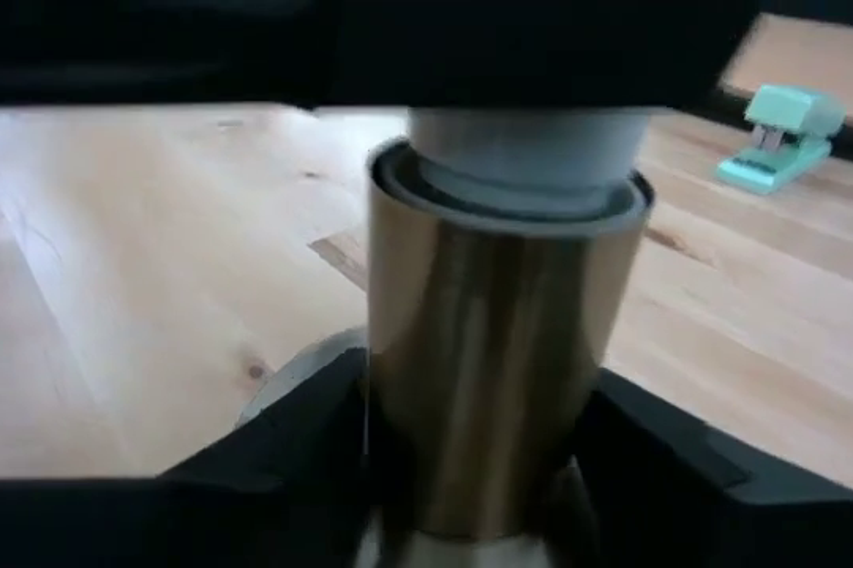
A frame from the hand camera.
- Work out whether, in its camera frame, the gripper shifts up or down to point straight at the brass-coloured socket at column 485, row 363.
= up
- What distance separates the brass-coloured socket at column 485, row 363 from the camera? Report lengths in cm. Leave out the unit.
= 7.1
